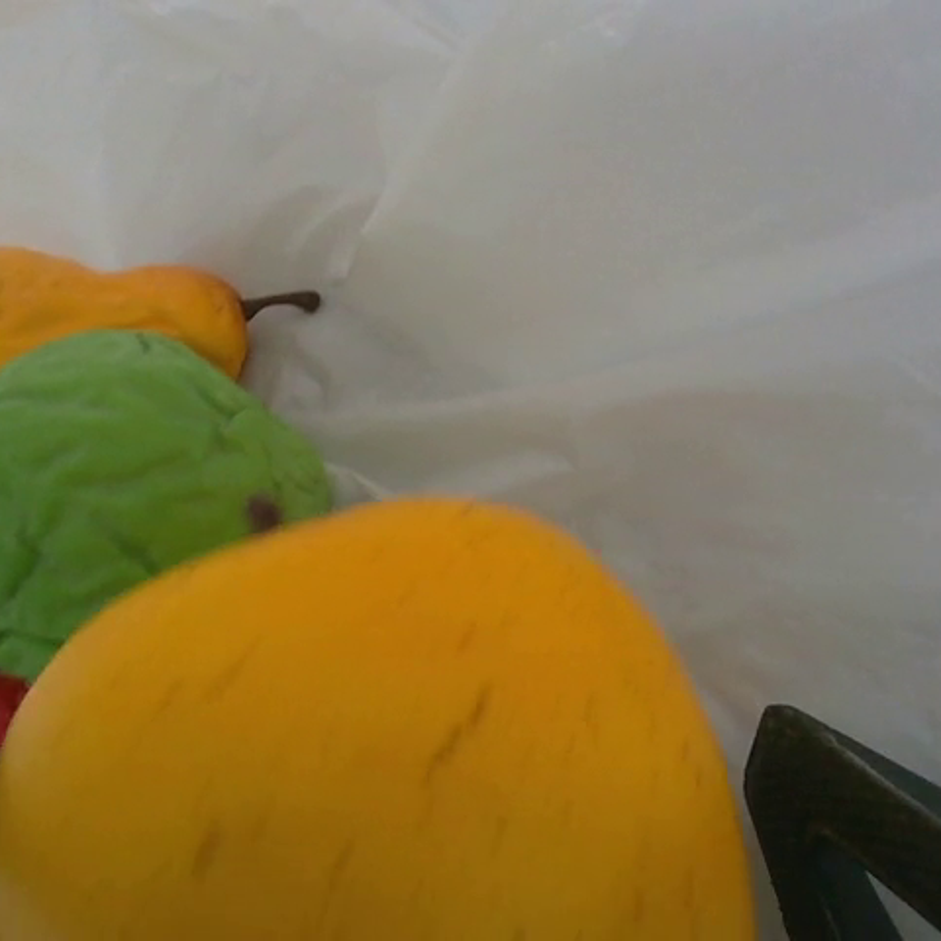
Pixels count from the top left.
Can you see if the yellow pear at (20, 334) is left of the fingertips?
Yes
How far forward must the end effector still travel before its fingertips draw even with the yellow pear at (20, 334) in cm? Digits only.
6.2
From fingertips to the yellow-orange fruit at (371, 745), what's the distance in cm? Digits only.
2.6
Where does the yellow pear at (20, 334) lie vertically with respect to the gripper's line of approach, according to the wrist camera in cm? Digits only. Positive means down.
-3.5
